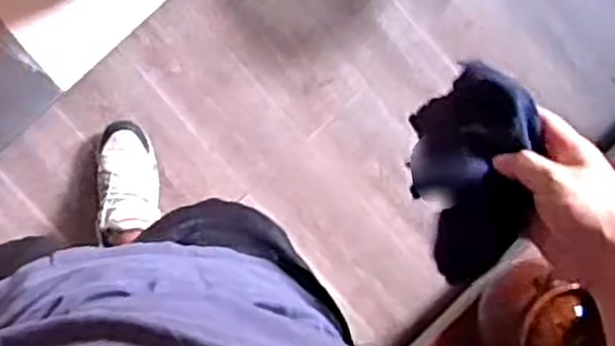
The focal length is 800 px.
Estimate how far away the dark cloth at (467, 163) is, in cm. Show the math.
Edges: (475, 62), (467, 287)
True span ~ 19.2 cm
Span in pixels = sqrt((475 - 467)**2 + (287 - 62)**2) = 225 px
Distance = focal length * true span / span in pixels = 800 * 19.2 / 225 = 68.3 cm
